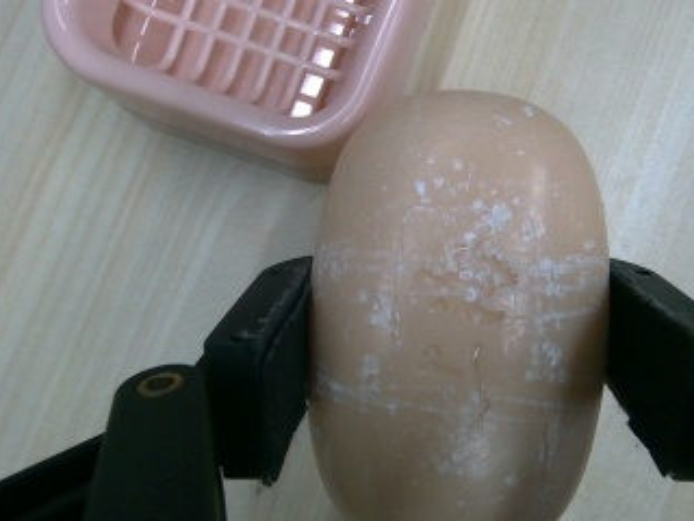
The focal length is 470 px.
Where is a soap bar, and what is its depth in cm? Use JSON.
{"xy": [458, 311], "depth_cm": 7.3}
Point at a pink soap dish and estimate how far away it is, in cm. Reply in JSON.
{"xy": [256, 74], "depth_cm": 13.1}
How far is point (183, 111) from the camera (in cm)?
11.6
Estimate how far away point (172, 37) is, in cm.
13.1
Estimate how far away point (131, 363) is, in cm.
14.1
